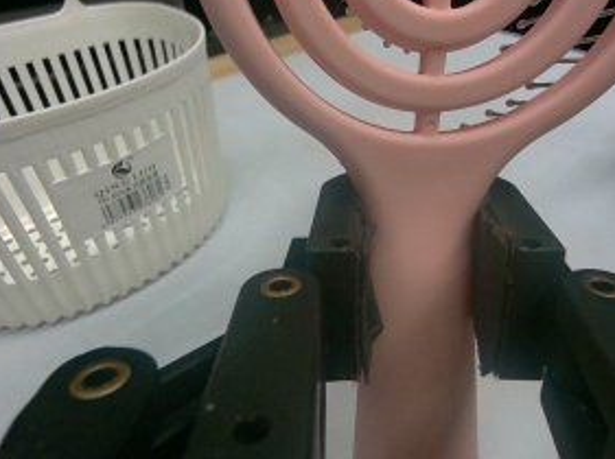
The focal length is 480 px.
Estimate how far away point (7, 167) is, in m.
0.16
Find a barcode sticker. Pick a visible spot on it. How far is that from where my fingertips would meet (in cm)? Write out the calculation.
Where the fingertips would meet: pixel (413, 224), depth ≈ 11.2 cm
Barcode sticker: pixel (110, 193), depth ≈ 19.0 cm
Forward = object depth - fingertip depth = 19.0 - 11.2 = 7.8 cm
Right of the fingertips ≈ -11.4 cm
Down from the fingertips ≈ -0.8 cm
Straight-line distance = sqrt(forward^2 + right^2 + down^2) = sqrt(7.8^2 + (-11.4)^2 + (-0.8)^2) = 13.8 cm
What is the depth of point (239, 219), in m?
0.27
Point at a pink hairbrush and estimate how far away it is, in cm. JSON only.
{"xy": [423, 171], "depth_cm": 8.4}
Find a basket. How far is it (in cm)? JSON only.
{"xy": [64, 175], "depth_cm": 17.7}
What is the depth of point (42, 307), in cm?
20.1
